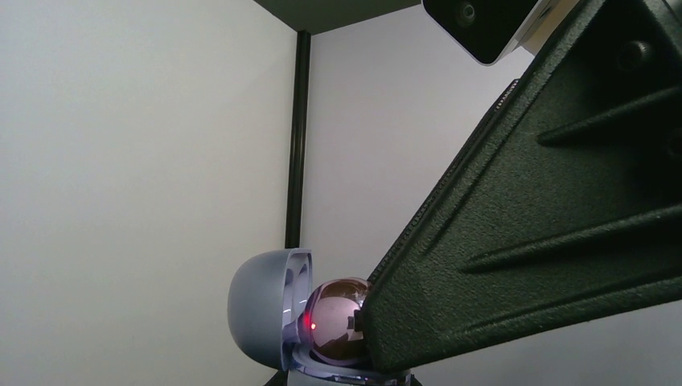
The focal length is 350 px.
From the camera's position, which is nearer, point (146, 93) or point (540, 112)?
point (540, 112)

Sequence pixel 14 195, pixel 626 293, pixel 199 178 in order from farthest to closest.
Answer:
1. pixel 199 178
2. pixel 14 195
3. pixel 626 293

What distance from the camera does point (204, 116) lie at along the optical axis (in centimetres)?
70.7

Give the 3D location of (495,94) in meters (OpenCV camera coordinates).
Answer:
(0.295, -0.198, 0.680)

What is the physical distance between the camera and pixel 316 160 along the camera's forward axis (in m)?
0.91

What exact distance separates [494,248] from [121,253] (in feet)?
2.13

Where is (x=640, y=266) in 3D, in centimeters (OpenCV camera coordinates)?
(5.4, 1.3, 6.3)

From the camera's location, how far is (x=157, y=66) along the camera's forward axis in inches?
24.64

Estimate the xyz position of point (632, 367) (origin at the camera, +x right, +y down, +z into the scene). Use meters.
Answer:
(0.451, 0.268, 0.541)

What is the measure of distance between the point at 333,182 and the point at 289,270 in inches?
31.67

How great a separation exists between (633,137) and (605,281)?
3.0 centimetres

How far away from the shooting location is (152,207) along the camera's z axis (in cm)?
61.7

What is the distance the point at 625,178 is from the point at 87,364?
0.70 m

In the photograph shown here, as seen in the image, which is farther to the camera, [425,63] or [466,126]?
[425,63]

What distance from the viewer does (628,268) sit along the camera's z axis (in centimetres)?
6.3

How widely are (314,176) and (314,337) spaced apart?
0.85 meters

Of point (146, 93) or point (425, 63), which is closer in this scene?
point (146, 93)

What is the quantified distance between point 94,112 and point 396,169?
0.57 meters

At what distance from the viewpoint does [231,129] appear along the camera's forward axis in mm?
761

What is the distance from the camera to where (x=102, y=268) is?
0.55 m

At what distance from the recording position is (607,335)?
559mm

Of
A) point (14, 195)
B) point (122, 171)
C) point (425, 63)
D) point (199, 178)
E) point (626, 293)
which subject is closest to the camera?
point (626, 293)

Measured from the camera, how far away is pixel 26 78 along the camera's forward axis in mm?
473
